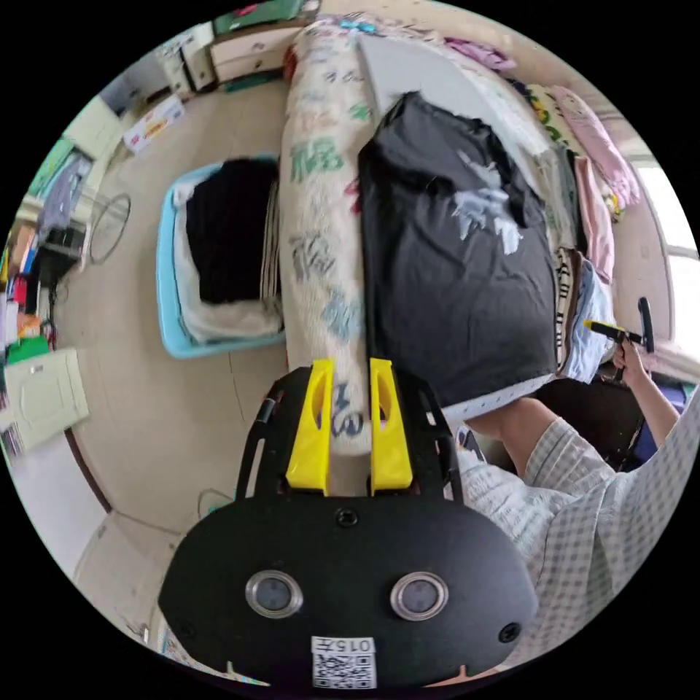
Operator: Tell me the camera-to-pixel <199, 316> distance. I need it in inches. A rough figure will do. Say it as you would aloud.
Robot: Seventeen inches.
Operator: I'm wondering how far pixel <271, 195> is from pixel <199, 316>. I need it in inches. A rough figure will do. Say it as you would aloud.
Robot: Fourteen inches.
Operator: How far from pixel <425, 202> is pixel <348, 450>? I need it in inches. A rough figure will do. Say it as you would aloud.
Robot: Sixteen inches.
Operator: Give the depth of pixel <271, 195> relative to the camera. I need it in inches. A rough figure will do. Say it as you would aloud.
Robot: Fifteen inches.
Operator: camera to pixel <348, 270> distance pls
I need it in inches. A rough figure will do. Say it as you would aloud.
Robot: Eleven inches.
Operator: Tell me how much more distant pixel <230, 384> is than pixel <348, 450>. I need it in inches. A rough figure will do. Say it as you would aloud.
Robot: Sixteen inches.
